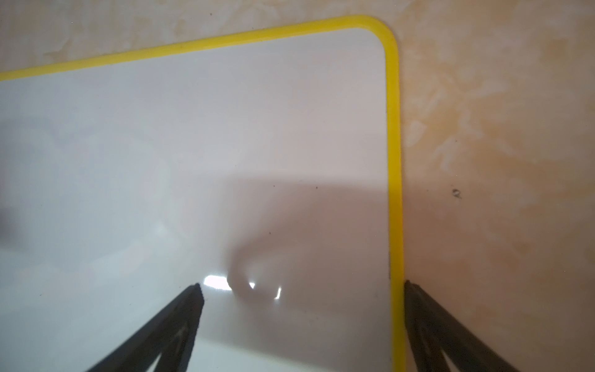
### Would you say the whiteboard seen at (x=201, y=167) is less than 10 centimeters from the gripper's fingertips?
yes

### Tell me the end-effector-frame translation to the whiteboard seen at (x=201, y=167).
left 5.6 centimeters, then up 4.2 centimeters, then forward 4.8 centimeters

